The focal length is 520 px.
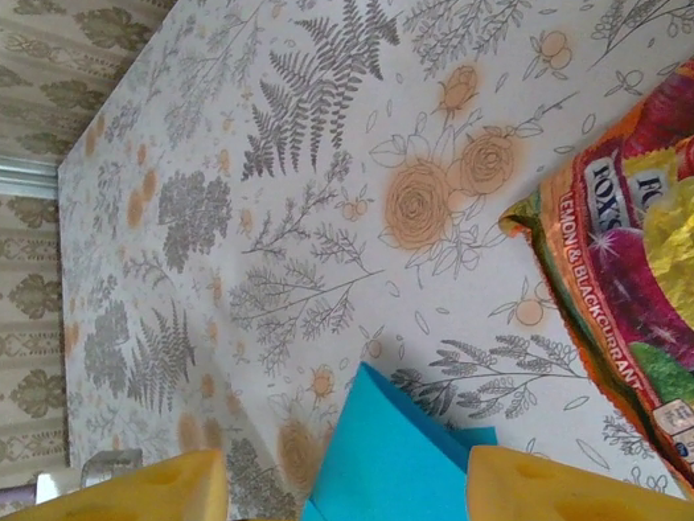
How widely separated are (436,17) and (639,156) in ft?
0.441

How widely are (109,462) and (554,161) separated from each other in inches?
9.71

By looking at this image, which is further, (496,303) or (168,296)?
(168,296)

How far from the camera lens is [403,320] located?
0.848ft

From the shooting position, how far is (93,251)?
618 mm

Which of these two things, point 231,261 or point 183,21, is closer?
point 231,261

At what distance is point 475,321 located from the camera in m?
0.228

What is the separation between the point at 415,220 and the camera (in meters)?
0.256

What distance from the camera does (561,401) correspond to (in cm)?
19.9

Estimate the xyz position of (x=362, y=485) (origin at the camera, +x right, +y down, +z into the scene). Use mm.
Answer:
(8, 113, 255)

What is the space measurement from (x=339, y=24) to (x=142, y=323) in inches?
13.48

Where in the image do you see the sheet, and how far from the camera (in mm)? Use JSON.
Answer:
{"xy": [410, 488], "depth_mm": 231}

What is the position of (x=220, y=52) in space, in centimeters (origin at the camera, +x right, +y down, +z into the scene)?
(-9.9, -16.3, 40.6)

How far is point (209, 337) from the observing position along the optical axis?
402 mm

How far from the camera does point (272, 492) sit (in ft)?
1.094

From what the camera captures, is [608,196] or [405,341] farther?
[405,341]

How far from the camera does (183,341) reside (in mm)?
435

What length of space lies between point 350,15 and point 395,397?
0.212m
